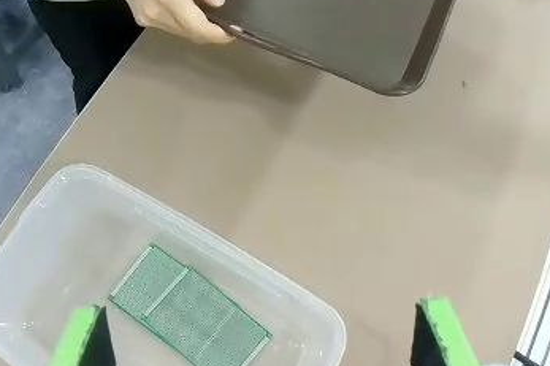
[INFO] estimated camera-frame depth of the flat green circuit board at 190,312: 58.4 centimetres
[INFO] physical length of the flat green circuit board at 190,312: 16.3 centimetres
